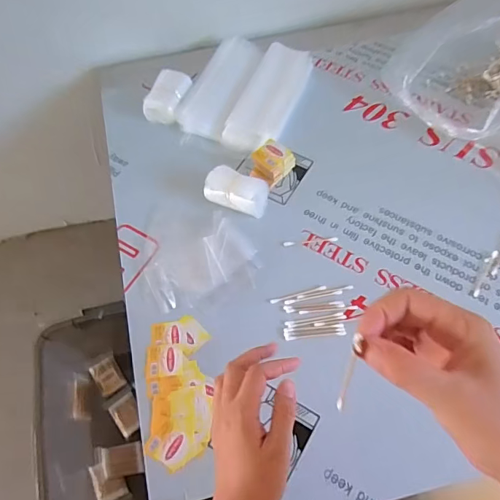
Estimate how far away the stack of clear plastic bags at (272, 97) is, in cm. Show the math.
Edge pixels: (296, 50), (240, 150)
Real size ≈ 17.9 cm
Size in pixels = √((296 − 240)² + (150 − 50)²) = 115 px
Focal length ≈ 440 px
Depth = focal length × real size ÷ size in pixels = 440 × 17.9 ÷ 115 = 68.5 cm
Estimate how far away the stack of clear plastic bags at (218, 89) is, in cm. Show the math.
Edge pixels: (241, 38), (192, 134)
Real size ≈ 17.3 cm
Size in pixels = √((241 − 192)² + (134 − 38)²) = 108 px
Depth = focal length × real size ÷ size in pixels = 440 × 17.3 ÷ 108 = 70.5 cm
